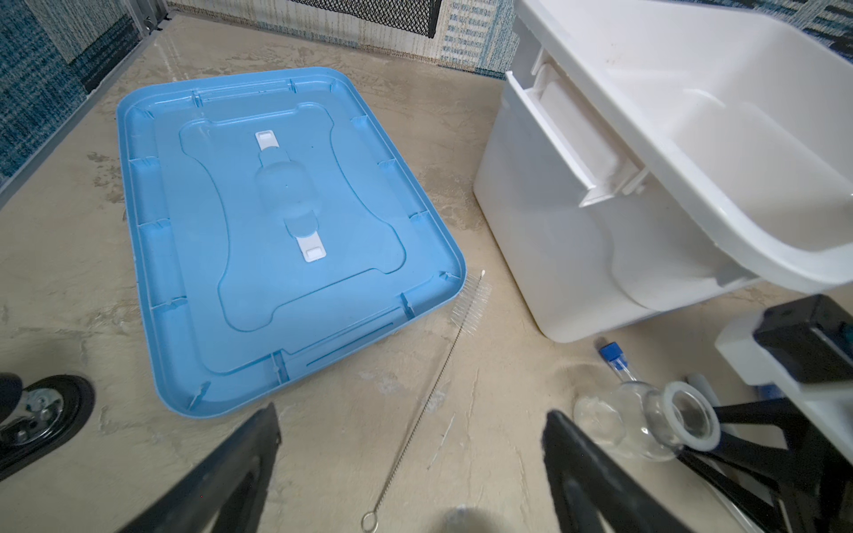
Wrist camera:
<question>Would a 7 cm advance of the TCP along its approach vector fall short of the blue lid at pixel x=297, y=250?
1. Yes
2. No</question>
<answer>1</answer>
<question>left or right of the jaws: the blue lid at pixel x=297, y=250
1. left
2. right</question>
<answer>1</answer>
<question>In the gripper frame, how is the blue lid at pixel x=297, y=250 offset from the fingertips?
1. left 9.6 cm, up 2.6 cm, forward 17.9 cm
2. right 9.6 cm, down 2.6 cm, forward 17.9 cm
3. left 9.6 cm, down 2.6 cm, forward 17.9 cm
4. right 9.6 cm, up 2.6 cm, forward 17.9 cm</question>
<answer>3</answer>
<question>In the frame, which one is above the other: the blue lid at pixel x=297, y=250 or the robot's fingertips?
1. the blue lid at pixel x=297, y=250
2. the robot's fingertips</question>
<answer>1</answer>
